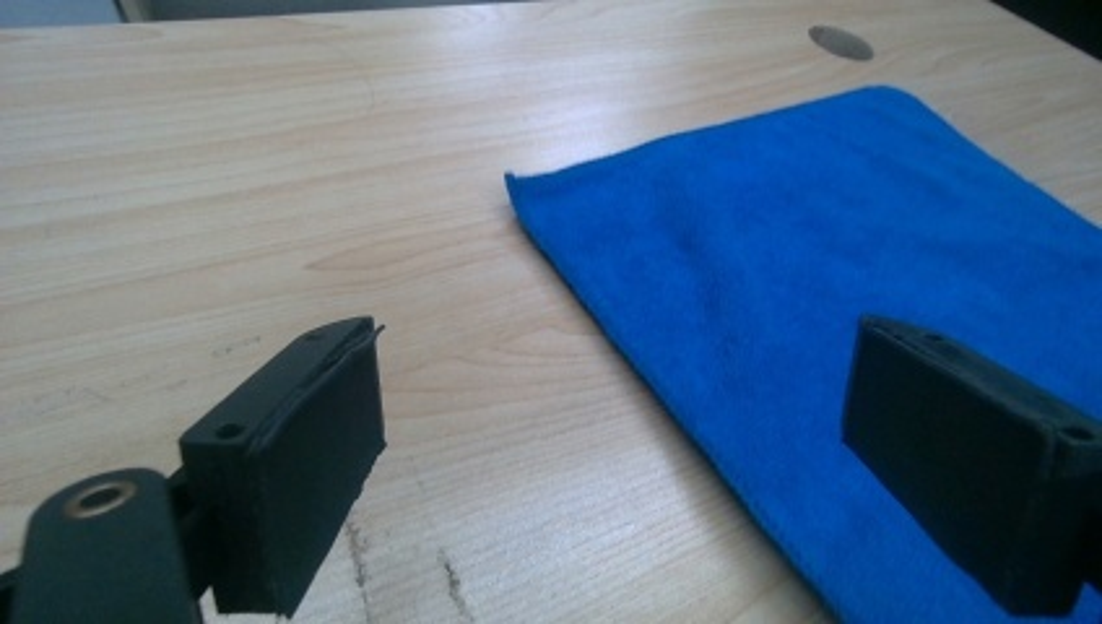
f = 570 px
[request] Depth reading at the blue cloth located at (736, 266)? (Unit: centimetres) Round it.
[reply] 24 cm
